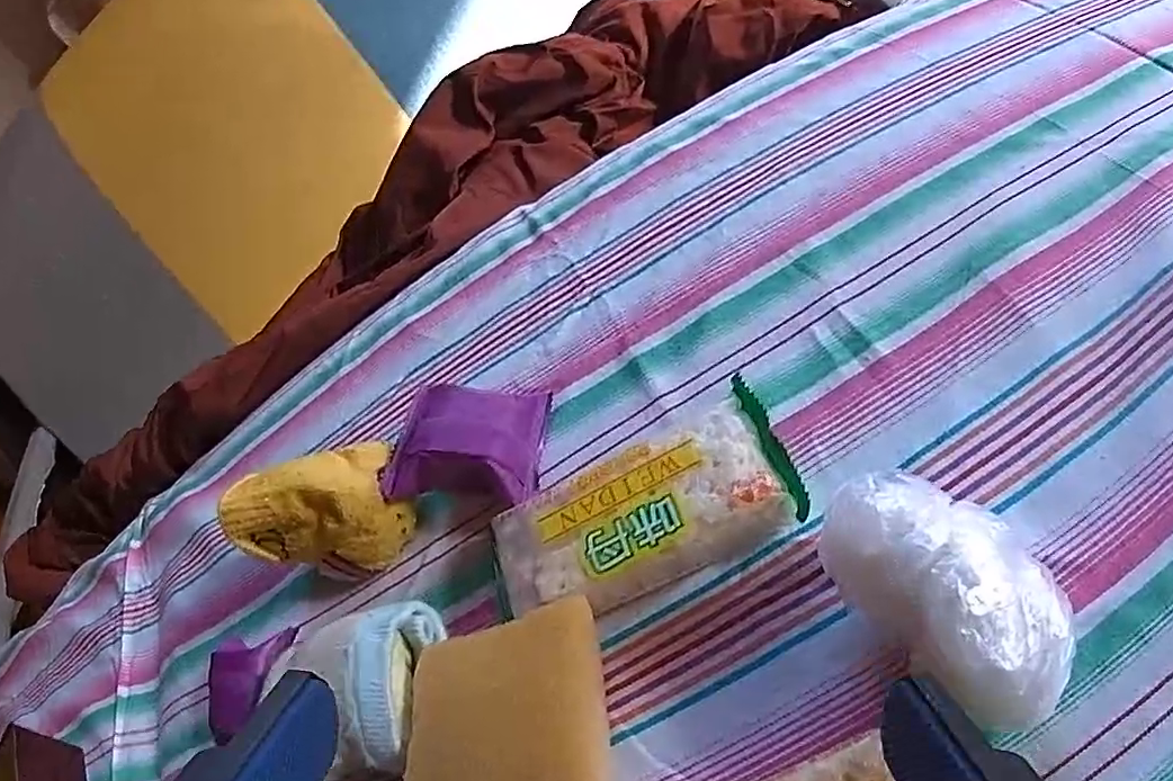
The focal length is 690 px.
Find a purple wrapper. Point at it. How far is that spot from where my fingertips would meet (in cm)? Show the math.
Where the fingertips would meet: pixel (613, 665), depth ≈ 12.9 cm
Purple wrapper: pixel (472, 438), depth ≈ 25.2 cm
Forward = object depth - fingertip depth = 25.2 - 12.9 = 12.3 cm
Right of the fingertips ≈ -5.1 cm
Down from the fingertips ≈ -5.0 cm
Total distance = √(forward² + right² + down²) = √(12.3² + (-5.1)² + (-5.0)²) = 14.2 cm
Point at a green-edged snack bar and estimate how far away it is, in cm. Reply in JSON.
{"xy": [657, 517], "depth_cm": 21.1}
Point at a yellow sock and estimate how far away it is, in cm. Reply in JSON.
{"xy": [320, 517], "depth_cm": 24.8}
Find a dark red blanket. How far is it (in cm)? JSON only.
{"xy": [534, 106], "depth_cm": 49.5}
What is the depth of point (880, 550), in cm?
15.7
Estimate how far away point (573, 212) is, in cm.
35.0
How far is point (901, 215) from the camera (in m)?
0.255
